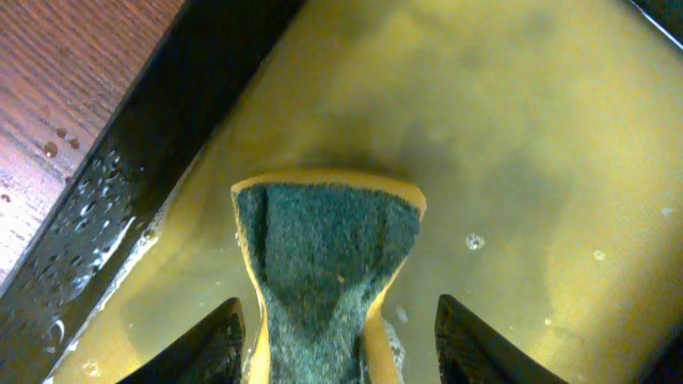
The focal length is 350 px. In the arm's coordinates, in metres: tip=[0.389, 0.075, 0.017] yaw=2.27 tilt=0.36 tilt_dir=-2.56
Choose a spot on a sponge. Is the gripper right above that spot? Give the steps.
Sponge: at (328, 222)
Spot straight below the gripper: (339, 315)
Offset right in the picture ≈ -0.004 m
Offset up in the picture ≈ 0.028 m
Picture right, in the arm's axes = (cos(yaw), sin(yaw)) = (cos(2.27), sin(2.27)) = (-0.644, 0.765)
Picture up, in the arm's axes = (-sin(yaw), cos(yaw)) = (-0.765, -0.644)
Move = offset right × picture right + offset up × picture up = -0.004 × (-0.644, 0.765) + 0.028 × (-0.765, -0.644) = (-0.019, -0.021) m
Target = tip + move = (0.389, 0.075) + (-0.019, -0.021) = (0.370, 0.054) m
Length of the move = √((-0.019)² + (-0.021)²) = 0.028 m
Lined up (within 0.02 m)? 0.028 ≥ 0.02, so no
